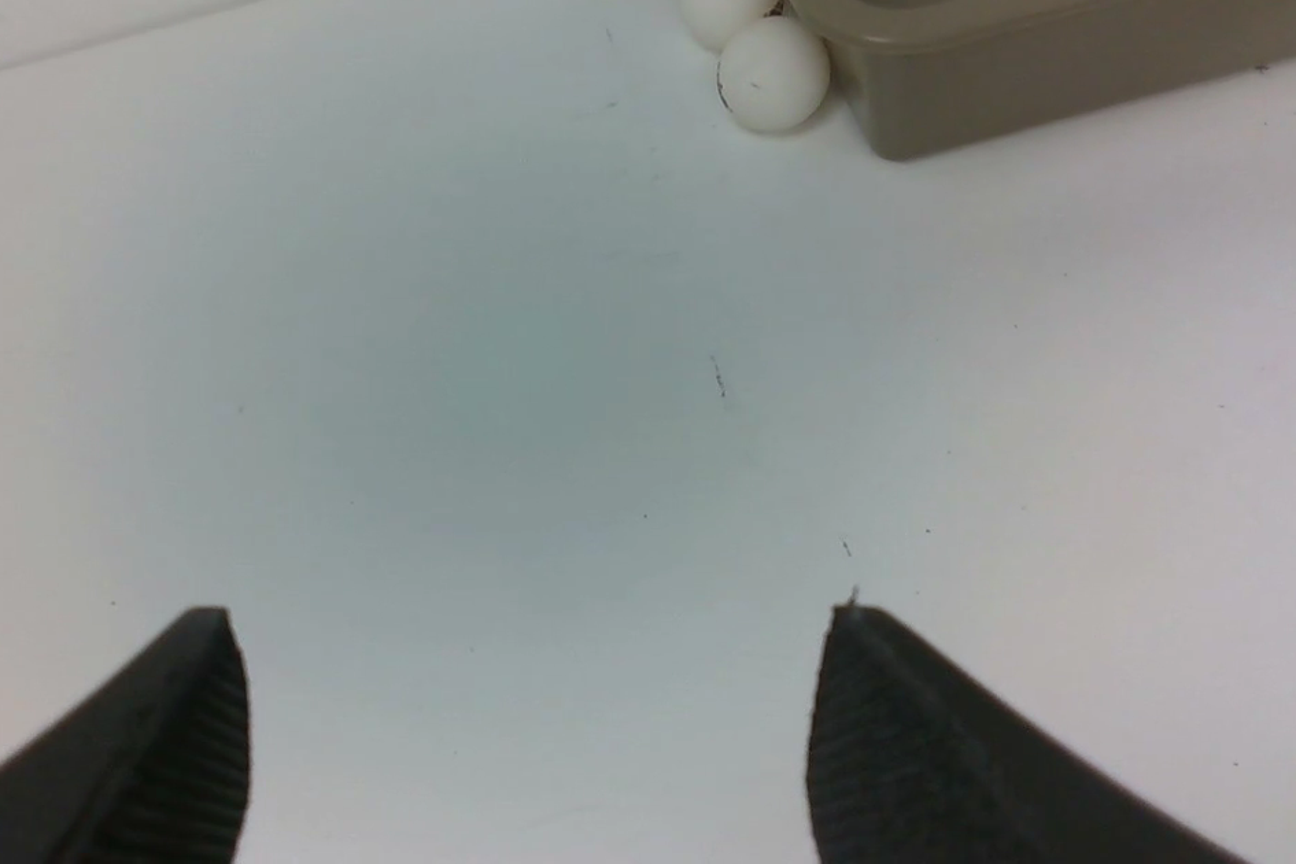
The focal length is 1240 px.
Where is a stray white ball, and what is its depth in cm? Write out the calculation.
Location: (774, 70)
Endpoints: (741, 31), (805, 117)
Apparent span = √((805 - 741)² + (117 - 31)²) = 107 px
Real span ≈ 3.8 cm
Distance from the camera = focal length × real span / apparent span = 1240 × 3.8 / 107 = 44.0 cm
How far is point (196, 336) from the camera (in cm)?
45.2
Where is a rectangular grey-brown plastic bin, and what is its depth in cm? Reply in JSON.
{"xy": [1018, 2], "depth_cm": 35.1}
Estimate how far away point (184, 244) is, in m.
0.478
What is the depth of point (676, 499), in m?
0.382
